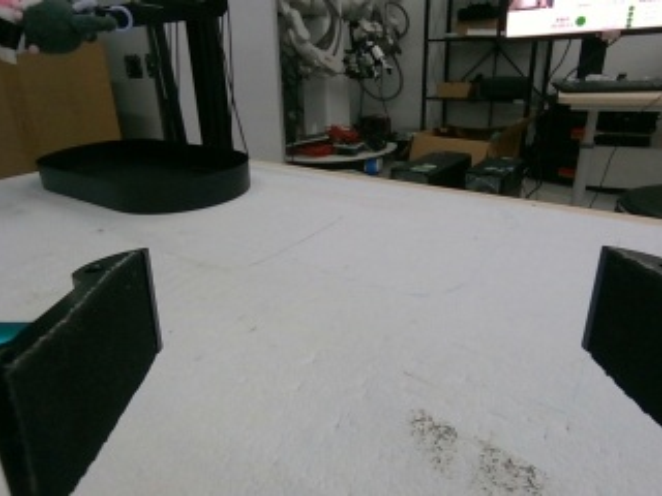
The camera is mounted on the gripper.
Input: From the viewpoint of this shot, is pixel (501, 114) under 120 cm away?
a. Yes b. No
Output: b
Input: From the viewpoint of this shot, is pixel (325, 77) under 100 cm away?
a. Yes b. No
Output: b
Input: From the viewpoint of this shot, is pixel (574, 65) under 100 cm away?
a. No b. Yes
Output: a
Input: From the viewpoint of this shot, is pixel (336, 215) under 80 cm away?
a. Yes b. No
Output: a
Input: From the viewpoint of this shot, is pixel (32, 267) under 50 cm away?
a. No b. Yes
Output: b
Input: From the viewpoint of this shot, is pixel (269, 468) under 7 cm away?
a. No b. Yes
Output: a
